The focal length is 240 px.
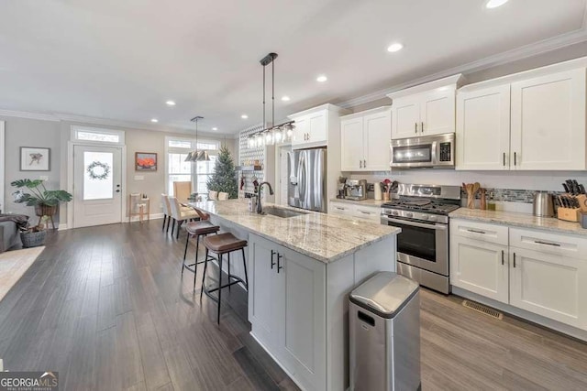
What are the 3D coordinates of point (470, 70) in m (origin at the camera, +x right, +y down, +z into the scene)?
(2.16, -1.54, 2.91)

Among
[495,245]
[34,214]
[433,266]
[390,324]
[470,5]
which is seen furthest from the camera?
[34,214]

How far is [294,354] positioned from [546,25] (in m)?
3.49

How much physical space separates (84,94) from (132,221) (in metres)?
3.54

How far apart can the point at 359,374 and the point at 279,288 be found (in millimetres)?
673

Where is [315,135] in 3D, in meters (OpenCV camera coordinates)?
(0.39, -1.04, 4.15)

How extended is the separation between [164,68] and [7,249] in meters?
4.16

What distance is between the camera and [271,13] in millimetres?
1998

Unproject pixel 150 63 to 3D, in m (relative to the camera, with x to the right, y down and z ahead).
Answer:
(-1.75, -1.62, 2.91)

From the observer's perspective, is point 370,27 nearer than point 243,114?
Yes

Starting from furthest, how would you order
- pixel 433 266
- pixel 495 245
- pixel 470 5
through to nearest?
pixel 433 266 → pixel 495 245 → pixel 470 5

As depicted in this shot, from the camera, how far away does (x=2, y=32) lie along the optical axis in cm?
227

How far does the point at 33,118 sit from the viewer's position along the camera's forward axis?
528 cm

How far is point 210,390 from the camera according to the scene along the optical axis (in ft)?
4.94

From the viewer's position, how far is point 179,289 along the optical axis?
9.15ft

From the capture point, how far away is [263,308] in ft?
6.02

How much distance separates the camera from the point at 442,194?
3.17 metres

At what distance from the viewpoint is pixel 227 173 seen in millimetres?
7293

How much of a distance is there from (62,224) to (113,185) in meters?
1.34

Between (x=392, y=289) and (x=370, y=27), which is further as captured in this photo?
(x=370, y=27)

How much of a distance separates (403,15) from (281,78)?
171cm

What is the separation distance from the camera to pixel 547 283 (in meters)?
2.05

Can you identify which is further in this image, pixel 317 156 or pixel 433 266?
pixel 317 156
